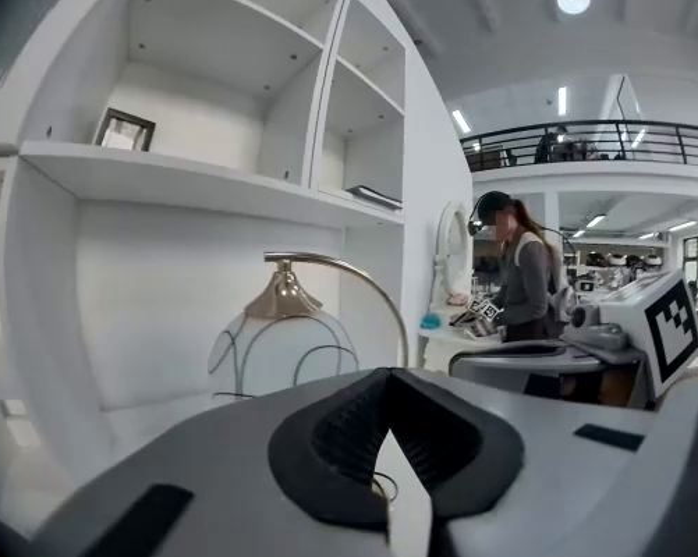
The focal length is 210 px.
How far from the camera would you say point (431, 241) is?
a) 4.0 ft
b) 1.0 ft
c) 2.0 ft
a
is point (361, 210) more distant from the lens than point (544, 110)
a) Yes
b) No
b
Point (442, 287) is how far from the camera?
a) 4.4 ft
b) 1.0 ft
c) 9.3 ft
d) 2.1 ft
a
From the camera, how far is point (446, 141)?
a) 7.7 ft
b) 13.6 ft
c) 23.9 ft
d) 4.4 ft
d
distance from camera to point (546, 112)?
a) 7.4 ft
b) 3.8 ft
a
